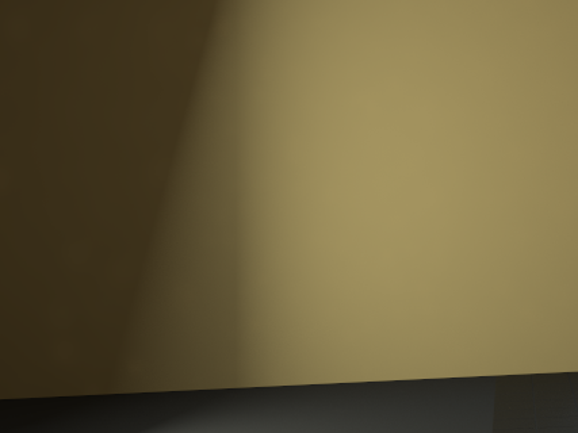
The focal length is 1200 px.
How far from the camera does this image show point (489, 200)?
507cm

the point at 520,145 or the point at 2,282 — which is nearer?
the point at 520,145

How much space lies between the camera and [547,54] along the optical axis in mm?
4994

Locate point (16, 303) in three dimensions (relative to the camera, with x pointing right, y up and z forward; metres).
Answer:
(-1.20, -0.39, 5.48)

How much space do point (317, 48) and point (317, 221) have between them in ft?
2.43

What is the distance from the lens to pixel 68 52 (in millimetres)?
5374

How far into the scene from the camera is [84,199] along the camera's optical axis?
5395mm

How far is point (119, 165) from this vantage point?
536 centimetres

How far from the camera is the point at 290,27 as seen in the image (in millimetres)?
5188

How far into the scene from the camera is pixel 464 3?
5047 millimetres

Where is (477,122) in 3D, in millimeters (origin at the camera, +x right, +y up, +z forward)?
(799, 400, 5063)

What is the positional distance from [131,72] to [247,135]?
575 millimetres

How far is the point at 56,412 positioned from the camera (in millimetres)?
5103

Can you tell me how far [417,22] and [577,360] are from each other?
1.60 m

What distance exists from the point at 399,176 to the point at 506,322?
778 millimetres

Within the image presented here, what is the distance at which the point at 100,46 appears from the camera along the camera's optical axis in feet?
17.5

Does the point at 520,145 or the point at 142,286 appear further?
the point at 142,286

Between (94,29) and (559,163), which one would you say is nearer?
(559,163)

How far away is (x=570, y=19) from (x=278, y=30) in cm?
124

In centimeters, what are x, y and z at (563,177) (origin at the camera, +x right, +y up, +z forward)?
(116, 16, 501)

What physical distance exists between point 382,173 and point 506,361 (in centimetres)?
97
